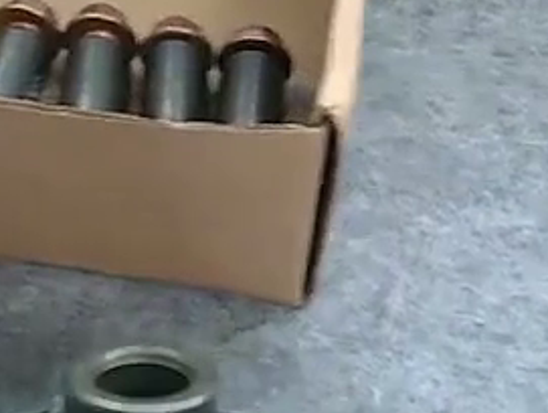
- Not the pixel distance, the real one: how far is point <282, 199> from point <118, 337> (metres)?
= 0.053
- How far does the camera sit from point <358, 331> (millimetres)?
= 211
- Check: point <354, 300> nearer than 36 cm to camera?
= yes
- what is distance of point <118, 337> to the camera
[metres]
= 0.205
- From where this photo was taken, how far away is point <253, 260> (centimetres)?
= 20.0
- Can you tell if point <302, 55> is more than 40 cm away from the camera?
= no
